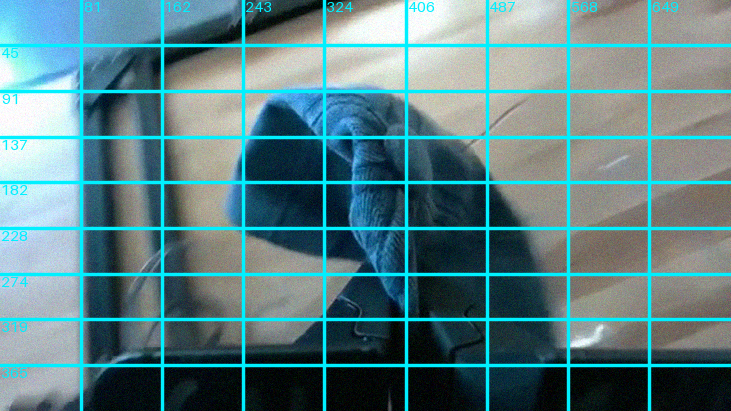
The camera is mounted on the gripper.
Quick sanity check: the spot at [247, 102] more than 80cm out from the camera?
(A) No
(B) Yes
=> (A)
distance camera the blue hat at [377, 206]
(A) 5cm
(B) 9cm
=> (B)
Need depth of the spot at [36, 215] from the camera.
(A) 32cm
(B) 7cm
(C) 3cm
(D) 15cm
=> (A)
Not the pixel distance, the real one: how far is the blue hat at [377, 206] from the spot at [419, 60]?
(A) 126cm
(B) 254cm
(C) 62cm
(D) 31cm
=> (D)
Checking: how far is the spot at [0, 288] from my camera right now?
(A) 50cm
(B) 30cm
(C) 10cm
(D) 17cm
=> (B)
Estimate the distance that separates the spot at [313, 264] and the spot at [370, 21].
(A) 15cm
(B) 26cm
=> (B)
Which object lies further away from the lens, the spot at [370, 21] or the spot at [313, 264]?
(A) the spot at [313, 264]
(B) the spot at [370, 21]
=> (B)
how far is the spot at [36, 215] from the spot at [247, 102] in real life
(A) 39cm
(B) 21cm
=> (B)
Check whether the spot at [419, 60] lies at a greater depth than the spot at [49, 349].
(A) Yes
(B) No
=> (A)
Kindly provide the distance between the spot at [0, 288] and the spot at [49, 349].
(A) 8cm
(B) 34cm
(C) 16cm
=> (A)
